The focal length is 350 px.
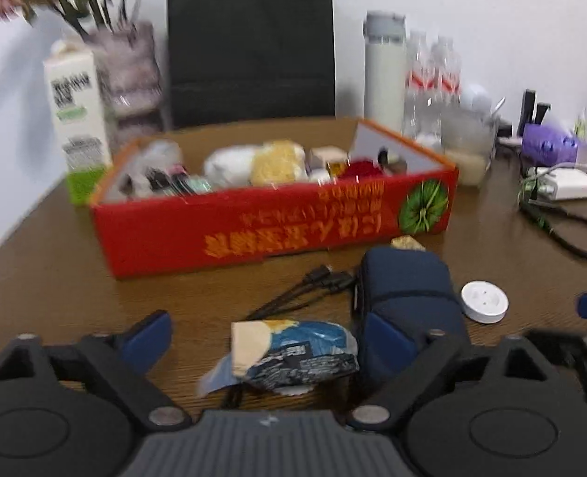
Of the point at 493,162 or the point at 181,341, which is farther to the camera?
the point at 493,162

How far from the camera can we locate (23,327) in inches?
8.40

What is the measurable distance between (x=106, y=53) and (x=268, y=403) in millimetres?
471

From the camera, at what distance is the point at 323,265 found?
0.281 m

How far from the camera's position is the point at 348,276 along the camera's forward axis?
0.886 ft

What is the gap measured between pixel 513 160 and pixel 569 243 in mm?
330

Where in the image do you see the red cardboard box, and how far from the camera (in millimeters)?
(275, 229), 280 millimeters

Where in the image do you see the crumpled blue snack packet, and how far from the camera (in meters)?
(292, 358), 0.169 meters

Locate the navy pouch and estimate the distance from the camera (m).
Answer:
(408, 303), 0.198 m

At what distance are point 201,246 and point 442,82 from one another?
22.79 inches

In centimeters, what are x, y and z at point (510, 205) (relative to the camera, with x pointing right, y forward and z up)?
(28.7, 39.5, 4.1)

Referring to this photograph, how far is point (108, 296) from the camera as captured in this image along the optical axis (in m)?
0.254

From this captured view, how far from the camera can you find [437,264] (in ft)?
0.777

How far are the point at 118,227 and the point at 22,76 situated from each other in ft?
1.777

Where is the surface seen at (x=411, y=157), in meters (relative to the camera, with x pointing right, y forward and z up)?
(0.134, 0.371, 0.090)

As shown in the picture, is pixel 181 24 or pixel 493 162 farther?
pixel 493 162

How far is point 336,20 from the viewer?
1.805ft

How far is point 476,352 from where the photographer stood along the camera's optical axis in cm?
8.7

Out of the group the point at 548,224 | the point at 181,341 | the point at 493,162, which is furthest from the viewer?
the point at 493,162

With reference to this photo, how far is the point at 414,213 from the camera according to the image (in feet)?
1.014
